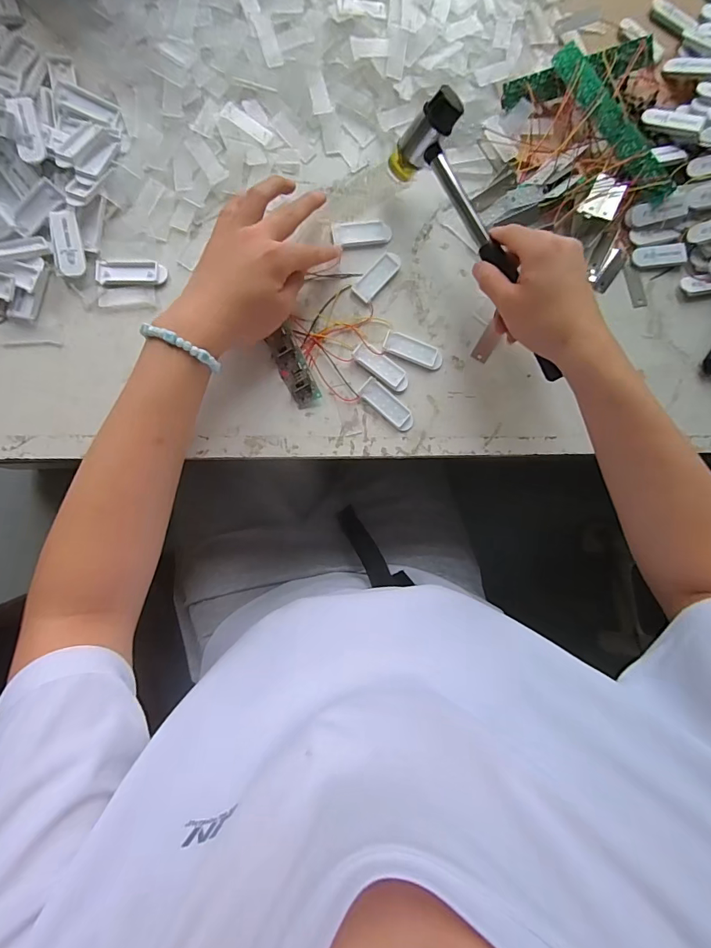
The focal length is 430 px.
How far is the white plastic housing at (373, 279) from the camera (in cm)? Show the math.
Edge pixels: (396, 254), (357, 298)
Actual size ~ 5.6 cm
Size in pixels = sqrt((396 - 357)**2 + (298 - 254)**2) = 59 px
Depth = focal length * actual size / size in pixels = 430 * 5.6 / 59 = 40.8 cm
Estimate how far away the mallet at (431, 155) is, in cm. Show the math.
Edge pixels: (443, 86), (551, 382)
Actual size ~ 27.5 cm
Size in pixels = sqrt((551 - 443)**2 + (382 - 86)**2) = 315 px
Depth = focal length * actual size / size in pixels = 430 * 27.5 / 315 = 37.5 cm
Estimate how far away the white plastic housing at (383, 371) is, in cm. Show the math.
Edge pixels: (355, 347), (407, 387)
Actual size ~ 6.0 cm
Size in pixels = sqrt((407 - 355)**2 + (387 - 347)**2) = 66 px
Depth = focal length * actual size / size in pixels = 430 * 6.0 / 66 = 39.1 cm
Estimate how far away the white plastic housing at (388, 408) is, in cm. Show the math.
Edge pixels: (363, 384), (412, 426)
Actual size ~ 6.0 cm
Size in pixels = sqrt((412 - 363)**2 + (426 - 384)**2) = 65 px
Depth = focal length * actual size / size in pixels = 430 * 6.0 / 65 = 39.7 cm
